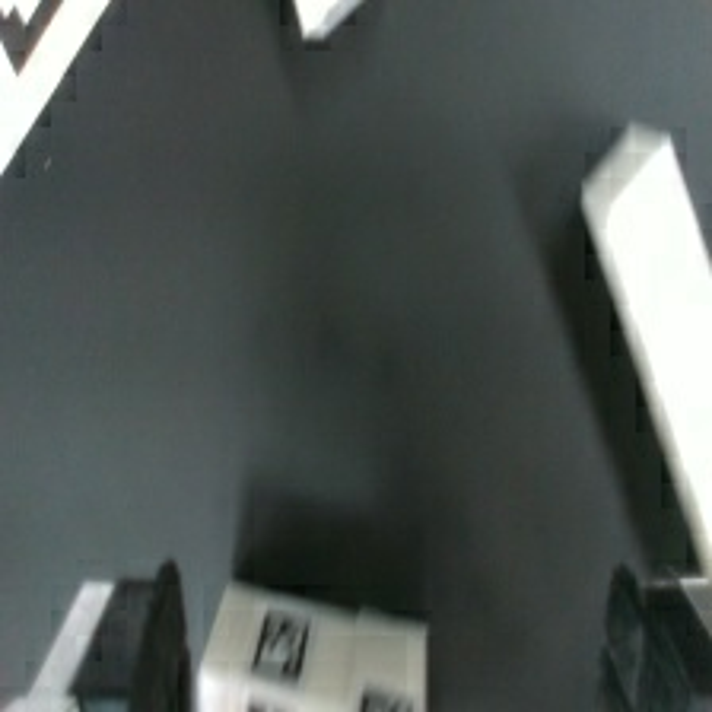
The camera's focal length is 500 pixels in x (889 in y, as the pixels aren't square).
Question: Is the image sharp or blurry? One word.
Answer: Blurry

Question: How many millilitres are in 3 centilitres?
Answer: 30 millilitres

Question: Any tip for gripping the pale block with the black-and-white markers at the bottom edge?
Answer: Grip its sides, keep markers uncovered

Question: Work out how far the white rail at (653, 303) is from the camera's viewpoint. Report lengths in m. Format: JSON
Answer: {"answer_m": 0.158}

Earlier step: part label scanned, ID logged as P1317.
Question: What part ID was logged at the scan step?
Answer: The logged part ID was P1317.

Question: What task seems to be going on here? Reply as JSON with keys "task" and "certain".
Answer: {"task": "picking up or arranging white pieces on a dark surface", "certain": false}

